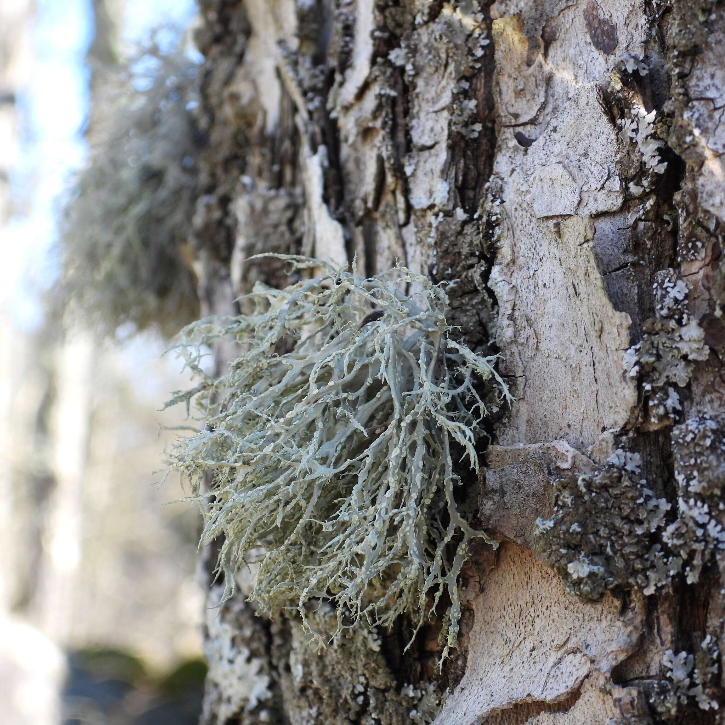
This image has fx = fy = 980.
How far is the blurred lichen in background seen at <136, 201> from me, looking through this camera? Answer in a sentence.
It's roughly 9.3in from the lens.
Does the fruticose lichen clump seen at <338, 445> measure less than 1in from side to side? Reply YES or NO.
NO.
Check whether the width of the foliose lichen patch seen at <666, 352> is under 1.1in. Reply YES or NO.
YES.
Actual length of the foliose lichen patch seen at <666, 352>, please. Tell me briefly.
Looks like 0.9in.
